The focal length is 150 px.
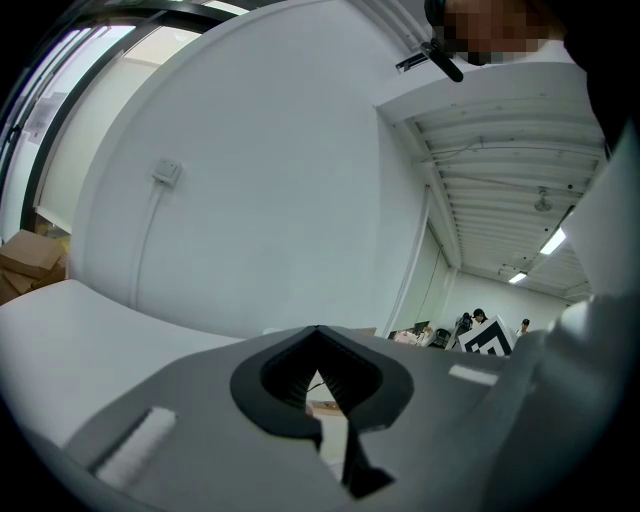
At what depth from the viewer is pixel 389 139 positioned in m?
1.030

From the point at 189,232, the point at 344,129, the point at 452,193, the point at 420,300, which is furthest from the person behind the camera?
the point at 420,300

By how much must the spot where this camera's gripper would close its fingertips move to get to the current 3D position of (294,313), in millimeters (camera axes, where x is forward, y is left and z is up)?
(673, 142, -273)

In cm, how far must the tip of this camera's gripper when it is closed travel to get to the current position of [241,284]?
61.2

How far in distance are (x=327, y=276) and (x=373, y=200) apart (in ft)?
2.054

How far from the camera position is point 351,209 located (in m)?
0.895

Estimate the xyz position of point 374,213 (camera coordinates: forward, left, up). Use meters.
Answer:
(1.029, -0.399, 0.290)

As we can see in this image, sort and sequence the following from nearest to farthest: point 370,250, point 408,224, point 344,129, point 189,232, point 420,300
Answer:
point 189,232 < point 344,129 < point 370,250 < point 408,224 < point 420,300

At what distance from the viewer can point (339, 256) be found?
35.43 inches

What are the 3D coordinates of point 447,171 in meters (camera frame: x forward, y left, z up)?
(1.421, -1.622, 1.040)

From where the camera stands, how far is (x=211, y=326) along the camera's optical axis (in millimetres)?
549

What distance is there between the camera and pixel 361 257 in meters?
1.017

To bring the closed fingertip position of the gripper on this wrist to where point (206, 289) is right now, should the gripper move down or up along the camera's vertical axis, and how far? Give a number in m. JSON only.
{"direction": "down", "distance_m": 0.095}

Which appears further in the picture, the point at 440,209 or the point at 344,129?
the point at 440,209

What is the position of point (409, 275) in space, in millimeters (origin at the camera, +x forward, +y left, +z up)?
(1504, -993, -241)

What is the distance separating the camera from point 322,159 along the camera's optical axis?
726 millimetres

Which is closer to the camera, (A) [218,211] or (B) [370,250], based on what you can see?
(A) [218,211]

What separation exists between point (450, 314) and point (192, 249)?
564.7 centimetres

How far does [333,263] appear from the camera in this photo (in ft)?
2.888

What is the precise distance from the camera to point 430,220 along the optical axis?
213.7cm

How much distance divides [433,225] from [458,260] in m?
2.190

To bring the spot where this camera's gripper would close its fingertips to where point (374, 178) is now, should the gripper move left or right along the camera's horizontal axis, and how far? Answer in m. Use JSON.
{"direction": "right", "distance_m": 0.388}

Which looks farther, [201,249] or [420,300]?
[420,300]

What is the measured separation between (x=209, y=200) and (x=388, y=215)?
1.180m

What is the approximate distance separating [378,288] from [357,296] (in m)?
0.269

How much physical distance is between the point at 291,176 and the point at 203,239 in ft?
1.539

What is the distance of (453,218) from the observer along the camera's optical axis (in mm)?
2118
